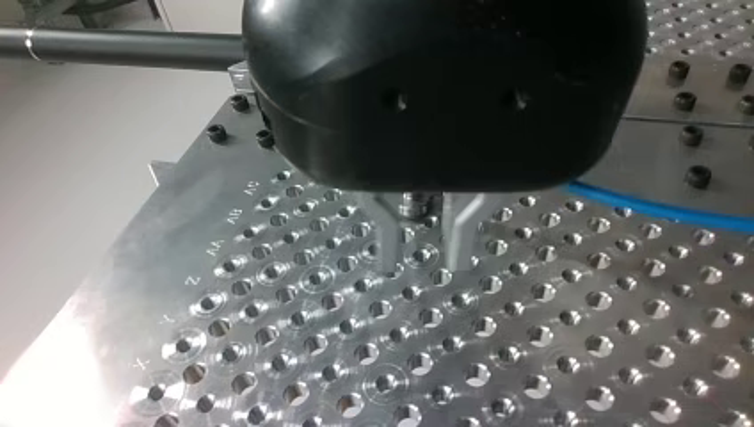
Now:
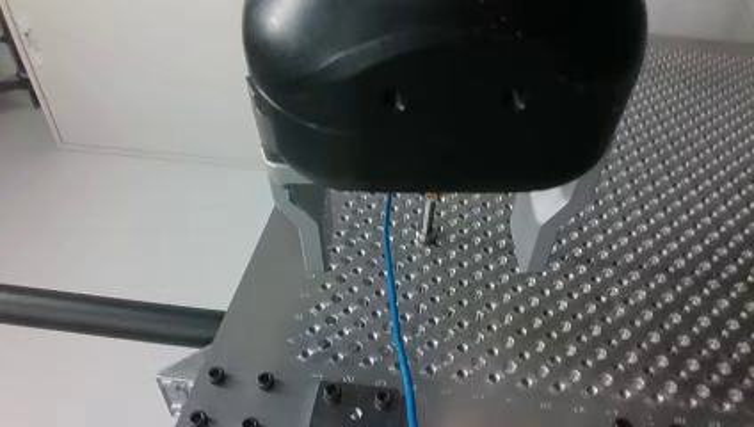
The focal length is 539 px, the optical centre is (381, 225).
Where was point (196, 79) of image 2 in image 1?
out of view
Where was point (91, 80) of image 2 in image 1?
out of view
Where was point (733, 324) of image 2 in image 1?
out of view
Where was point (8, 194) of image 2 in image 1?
[133, 91]
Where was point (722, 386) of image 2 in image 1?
out of view
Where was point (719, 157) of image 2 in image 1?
out of view
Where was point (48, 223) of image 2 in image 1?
[168, 113]
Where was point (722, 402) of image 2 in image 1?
out of view
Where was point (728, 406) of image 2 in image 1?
out of view
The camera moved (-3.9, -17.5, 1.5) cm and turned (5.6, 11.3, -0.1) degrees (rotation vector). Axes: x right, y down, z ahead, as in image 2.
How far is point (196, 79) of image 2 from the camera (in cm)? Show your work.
In image 1: out of view, so can't triangulate
Depth by eye ≈ 147.2 cm
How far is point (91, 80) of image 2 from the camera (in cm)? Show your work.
In image 1: out of view, so can't triangulate
Depth by eye ≈ 152.1 cm
